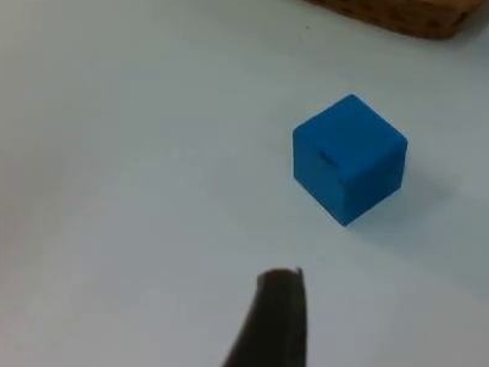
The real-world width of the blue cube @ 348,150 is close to 68 mm.
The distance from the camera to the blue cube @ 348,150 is 435 mm.
